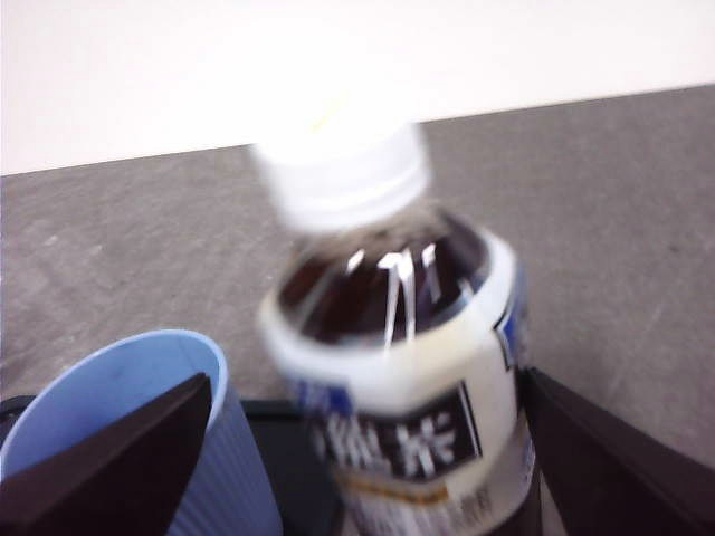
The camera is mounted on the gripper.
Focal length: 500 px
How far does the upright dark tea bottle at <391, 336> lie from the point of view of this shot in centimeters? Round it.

around 9 cm

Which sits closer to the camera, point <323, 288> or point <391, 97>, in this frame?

point <323, 288>

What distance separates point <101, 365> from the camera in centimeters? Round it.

around 21 cm

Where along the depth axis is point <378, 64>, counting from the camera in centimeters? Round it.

around 57 cm

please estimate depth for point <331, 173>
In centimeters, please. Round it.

around 9 cm

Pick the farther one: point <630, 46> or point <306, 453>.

point <630, 46>

